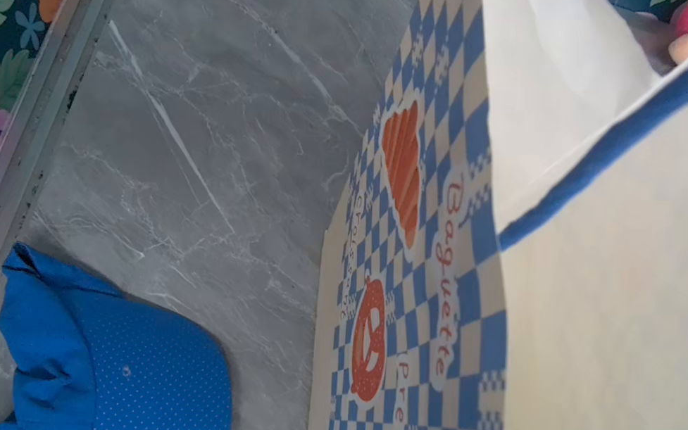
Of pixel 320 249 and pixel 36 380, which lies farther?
pixel 320 249

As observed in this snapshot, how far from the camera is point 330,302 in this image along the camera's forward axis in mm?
304

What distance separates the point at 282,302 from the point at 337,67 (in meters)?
0.211

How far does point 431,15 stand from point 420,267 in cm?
6.8

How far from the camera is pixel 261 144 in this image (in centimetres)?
42.0

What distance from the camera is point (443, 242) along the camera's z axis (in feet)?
0.399

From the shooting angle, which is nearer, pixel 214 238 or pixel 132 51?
pixel 214 238

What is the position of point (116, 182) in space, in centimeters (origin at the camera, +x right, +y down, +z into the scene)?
(-17.8, -2.1, 39.5)

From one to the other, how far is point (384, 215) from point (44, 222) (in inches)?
12.11

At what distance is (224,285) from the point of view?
37.3cm

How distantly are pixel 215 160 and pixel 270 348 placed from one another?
0.504 feet

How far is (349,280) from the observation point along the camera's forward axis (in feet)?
0.823

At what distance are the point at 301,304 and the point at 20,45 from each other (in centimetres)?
33.7

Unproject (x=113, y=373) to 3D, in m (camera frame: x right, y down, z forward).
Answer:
(-0.149, 0.098, 0.309)

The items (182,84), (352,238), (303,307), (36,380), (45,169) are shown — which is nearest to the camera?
(352,238)

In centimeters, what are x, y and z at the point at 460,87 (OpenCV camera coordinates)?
(2.9, -2.9, 12.2)

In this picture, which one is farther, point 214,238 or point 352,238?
point 214,238

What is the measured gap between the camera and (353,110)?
44.1 cm

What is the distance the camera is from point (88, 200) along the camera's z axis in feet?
1.275

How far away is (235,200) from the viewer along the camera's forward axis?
1.310 ft

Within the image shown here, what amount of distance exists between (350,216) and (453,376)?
0.176 m

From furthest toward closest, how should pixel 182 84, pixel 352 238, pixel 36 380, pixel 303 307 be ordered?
pixel 182 84 > pixel 303 307 > pixel 36 380 > pixel 352 238

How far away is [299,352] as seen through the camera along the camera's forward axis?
1.178 feet
